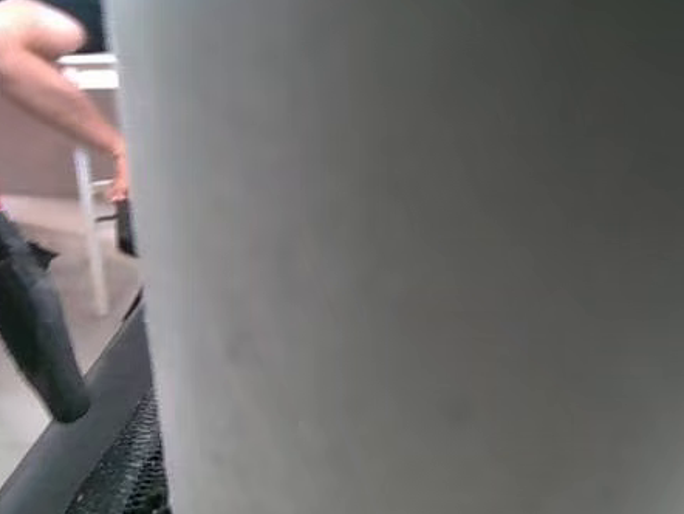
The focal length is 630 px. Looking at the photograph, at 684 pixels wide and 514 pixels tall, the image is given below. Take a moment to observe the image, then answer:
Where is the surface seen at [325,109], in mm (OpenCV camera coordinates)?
(-1, -10, 43)

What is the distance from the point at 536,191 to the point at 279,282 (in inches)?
0.75

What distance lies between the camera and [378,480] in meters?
0.052

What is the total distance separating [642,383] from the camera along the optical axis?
49mm

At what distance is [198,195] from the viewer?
0.047 m

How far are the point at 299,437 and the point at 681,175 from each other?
0.034 metres

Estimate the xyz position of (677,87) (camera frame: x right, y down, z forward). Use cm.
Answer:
(2.1, -1.1, 4.1)

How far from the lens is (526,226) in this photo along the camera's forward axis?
4.4 cm

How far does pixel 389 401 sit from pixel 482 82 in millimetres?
24

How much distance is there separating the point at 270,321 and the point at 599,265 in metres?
0.024

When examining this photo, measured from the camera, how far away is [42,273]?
0.604 ft

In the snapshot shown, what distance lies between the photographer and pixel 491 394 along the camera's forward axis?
4.9 cm

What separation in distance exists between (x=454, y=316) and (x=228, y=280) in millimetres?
17

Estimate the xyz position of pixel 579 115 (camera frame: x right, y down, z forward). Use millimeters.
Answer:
(15, -9, 42)

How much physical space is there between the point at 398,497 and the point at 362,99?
0.032m

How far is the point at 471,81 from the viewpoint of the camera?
41 mm

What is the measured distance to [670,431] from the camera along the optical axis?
0.052m

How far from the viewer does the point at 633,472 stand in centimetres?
5.3
